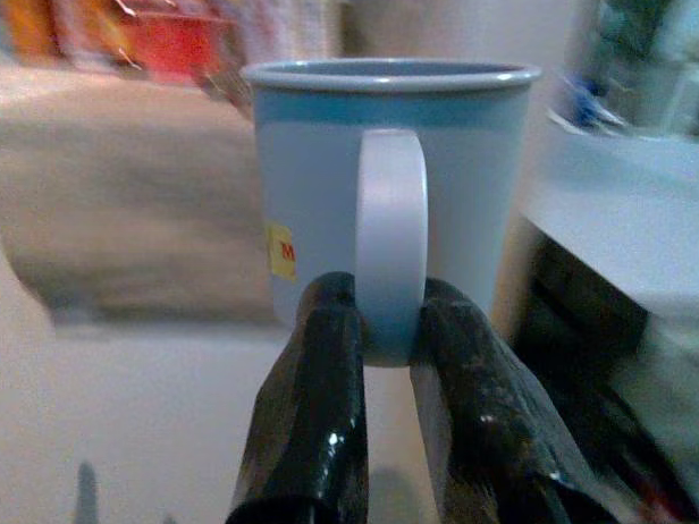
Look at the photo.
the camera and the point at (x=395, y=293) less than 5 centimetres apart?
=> no
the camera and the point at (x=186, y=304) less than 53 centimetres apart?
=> yes
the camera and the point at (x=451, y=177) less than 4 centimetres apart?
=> no
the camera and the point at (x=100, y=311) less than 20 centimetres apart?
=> no
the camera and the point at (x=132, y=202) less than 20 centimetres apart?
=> no
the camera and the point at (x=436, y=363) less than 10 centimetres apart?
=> yes
